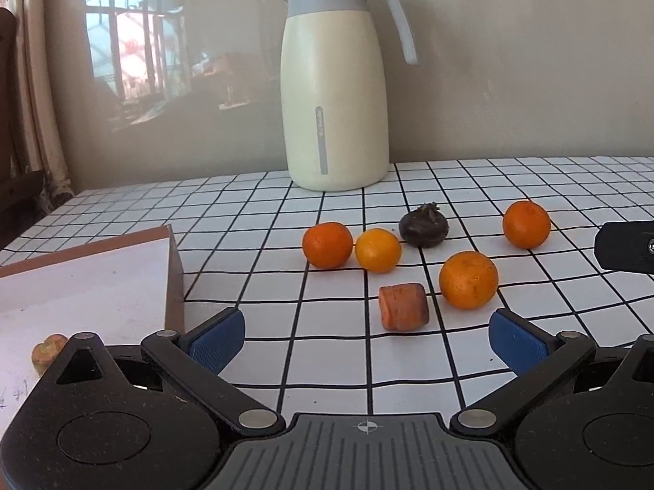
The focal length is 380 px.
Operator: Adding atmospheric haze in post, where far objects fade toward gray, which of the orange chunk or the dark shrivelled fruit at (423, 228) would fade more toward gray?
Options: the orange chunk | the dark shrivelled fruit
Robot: the dark shrivelled fruit
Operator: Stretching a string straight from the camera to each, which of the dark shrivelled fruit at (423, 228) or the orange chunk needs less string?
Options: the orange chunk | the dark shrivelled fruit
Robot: the orange chunk
